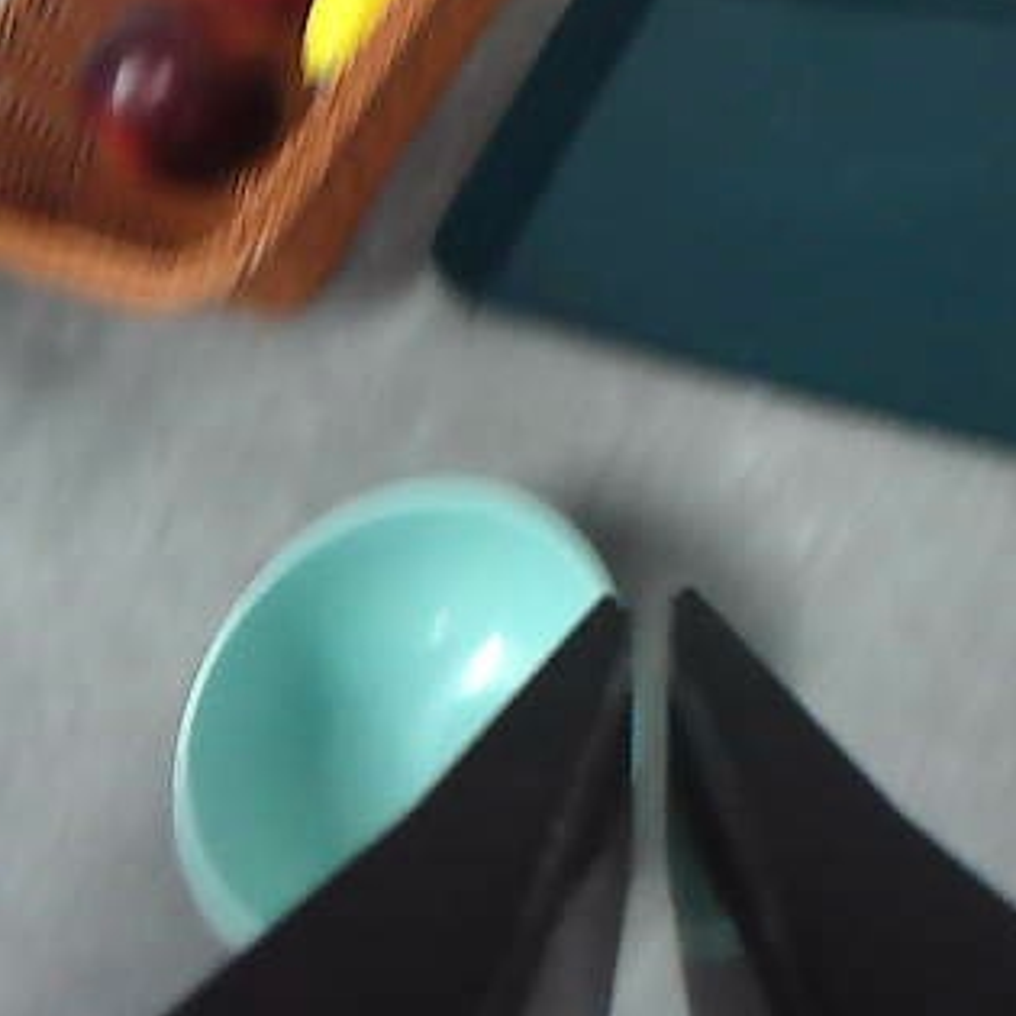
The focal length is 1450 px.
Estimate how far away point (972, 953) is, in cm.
7.2
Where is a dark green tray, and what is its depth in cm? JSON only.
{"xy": [998, 214], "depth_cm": 42.8}
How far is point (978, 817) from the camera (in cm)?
34.6
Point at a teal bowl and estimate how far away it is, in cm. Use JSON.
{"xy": [391, 633], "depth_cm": 40.8}
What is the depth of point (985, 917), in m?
0.075
